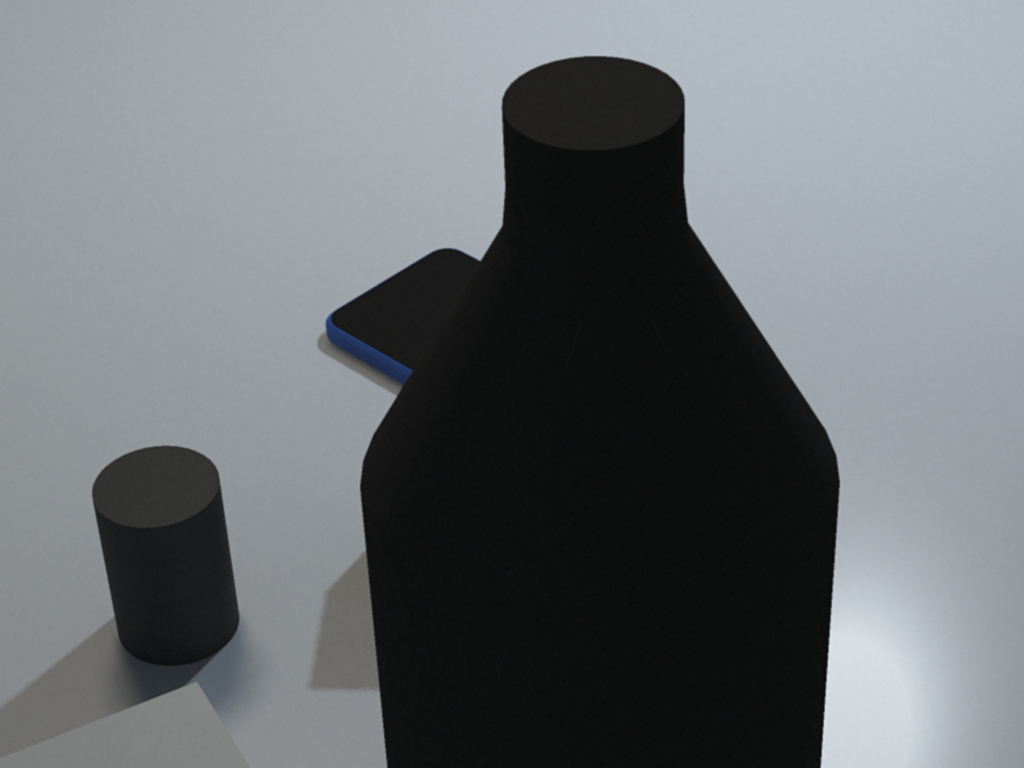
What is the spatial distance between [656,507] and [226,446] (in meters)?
0.436

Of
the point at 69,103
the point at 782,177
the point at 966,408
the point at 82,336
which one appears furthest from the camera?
the point at 69,103

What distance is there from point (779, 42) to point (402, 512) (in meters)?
0.649

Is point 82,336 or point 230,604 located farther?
point 82,336

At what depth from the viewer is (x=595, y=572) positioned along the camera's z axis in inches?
15.42

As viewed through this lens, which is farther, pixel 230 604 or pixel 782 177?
pixel 782 177

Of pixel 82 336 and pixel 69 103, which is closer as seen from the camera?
pixel 82 336

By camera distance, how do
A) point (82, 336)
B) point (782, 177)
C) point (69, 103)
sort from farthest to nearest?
point (69, 103) → point (782, 177) → point (82, 336)

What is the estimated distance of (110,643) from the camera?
0.733 meters

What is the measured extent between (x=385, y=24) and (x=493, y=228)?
0.572ft

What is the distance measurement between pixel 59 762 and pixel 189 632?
0.077 m

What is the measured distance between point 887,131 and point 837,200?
2.24 inches

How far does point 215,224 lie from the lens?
920 millimetres

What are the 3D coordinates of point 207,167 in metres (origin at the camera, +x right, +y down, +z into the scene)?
(-0.125, -0.089, 0.954)

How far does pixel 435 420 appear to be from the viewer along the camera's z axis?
0.404 m

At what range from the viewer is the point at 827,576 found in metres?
0.423

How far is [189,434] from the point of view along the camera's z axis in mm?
815

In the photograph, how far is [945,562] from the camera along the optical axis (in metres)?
0.749

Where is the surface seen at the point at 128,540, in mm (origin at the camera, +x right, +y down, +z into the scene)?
(-114, 47, 694)

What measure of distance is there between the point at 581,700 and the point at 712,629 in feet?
0.086

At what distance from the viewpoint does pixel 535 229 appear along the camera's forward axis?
0.382m

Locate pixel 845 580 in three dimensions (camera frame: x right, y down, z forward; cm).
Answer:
(10.7, 6.3, 74.4)

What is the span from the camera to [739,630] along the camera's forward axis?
0.401 metres
